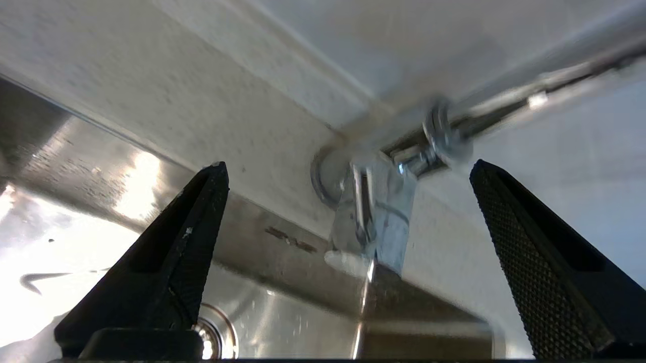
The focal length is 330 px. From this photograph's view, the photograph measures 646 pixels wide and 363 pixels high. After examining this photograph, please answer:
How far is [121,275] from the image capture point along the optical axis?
7.0 centimetres

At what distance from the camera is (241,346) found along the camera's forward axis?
1.263 feet

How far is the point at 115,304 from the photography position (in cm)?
6.3

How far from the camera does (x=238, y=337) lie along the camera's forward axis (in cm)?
38.6

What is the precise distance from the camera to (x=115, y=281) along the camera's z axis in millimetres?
68

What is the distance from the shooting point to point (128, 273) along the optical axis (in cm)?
7.0

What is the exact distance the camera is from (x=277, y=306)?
415 mm

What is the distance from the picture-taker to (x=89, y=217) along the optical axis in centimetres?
32.3
